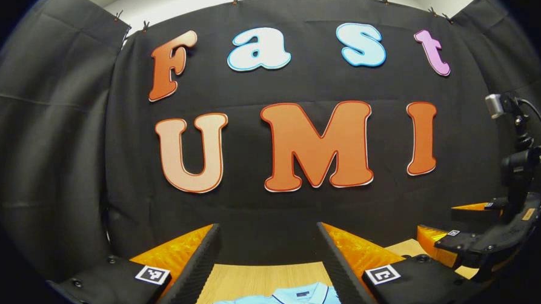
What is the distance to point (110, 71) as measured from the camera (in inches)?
26.30

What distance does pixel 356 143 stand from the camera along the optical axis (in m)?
0.611

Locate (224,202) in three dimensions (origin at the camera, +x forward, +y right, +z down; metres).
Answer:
(0.657, -0.163, 0.207)

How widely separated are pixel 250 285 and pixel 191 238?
61.9cm

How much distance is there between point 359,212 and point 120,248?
1.012m

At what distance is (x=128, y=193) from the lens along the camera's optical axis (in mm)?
642

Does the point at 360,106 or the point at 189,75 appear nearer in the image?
the point at 360,106

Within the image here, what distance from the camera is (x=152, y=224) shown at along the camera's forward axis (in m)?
0.676

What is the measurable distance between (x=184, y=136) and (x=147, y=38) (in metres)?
0.743

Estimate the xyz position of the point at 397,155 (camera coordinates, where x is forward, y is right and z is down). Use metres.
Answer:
(0.613, 0.476, 0.023)

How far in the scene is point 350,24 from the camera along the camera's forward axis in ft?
2.001

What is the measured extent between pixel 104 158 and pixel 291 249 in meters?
0.894

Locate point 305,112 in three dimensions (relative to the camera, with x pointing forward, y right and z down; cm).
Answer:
(62.3, 11.5, -14.9)

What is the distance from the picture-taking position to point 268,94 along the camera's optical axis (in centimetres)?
64.5

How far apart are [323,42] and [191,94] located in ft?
1.896

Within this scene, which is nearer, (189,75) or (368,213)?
(368,213)

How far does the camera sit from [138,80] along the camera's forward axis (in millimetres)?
727

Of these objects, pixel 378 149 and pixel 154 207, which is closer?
pixel 378 149

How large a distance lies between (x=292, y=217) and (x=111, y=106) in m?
0.959

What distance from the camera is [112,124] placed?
651 millimetres

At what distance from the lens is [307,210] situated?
2.083 ft
